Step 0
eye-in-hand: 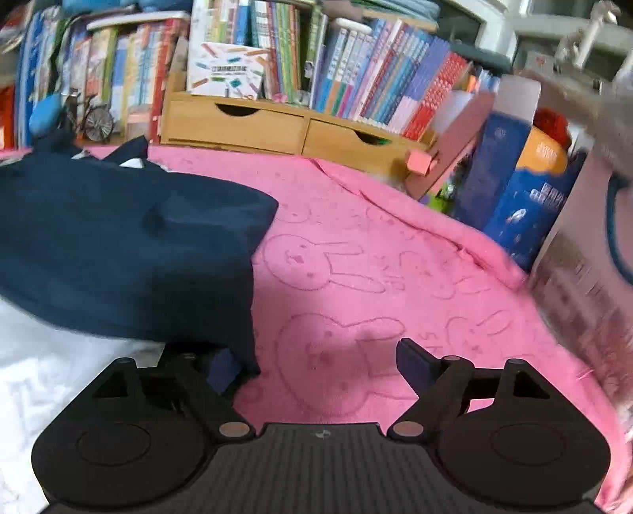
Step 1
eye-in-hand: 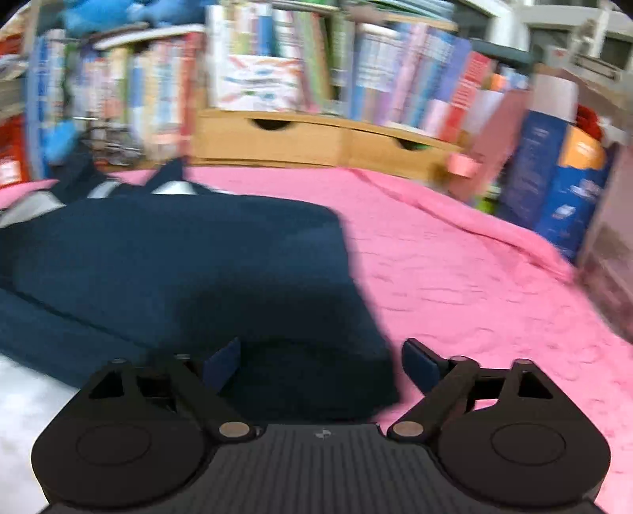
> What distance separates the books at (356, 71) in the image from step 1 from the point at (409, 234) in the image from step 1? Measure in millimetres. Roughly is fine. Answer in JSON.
{"result_mm": 305}
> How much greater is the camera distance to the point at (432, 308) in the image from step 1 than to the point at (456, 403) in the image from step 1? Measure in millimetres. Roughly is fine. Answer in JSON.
{"result_mm": 154}
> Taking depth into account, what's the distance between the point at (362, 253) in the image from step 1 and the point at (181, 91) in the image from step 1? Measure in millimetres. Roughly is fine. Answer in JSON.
{"result_mm": 392}
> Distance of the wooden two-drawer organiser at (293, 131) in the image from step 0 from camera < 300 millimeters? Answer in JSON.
{"result": false}
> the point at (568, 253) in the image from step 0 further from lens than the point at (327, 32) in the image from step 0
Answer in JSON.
{"result": false}
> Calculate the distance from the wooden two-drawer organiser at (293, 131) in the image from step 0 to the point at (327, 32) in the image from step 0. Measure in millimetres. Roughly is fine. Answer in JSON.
{"result_mm": 197}
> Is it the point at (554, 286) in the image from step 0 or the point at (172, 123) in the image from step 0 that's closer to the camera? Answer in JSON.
{"result": "point at (554, 286) in the image from step 0"}
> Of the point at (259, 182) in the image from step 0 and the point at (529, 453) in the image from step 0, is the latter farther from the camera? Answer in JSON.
{"result": false}
